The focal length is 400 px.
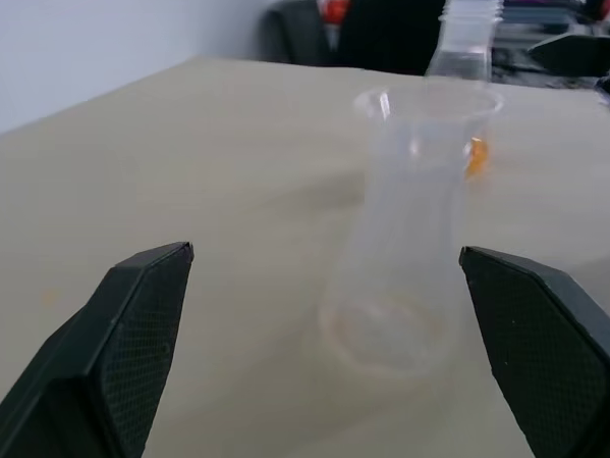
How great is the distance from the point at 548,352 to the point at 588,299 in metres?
0.01

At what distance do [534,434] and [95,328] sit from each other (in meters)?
0.08

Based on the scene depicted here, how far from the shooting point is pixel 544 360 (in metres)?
0.07

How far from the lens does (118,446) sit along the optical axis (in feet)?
0.20

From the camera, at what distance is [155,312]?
7.5 centimetres

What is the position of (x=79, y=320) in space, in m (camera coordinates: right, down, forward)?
(-0.035, 0.014, 0.062)

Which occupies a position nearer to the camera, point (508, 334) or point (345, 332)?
point (508, 334)

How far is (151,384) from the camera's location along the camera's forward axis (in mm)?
73

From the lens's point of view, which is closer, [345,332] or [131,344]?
[131,344]

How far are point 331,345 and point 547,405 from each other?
0.18 m

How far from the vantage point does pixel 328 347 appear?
9.49 inches

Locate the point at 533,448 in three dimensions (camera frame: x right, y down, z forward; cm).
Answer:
(4.2, 4.0, 7.3)

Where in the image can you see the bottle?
(397, 283)

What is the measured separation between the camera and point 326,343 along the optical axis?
9.57 inches

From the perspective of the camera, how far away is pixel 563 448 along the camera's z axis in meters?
0.07

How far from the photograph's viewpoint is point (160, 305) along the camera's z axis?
0.08 m
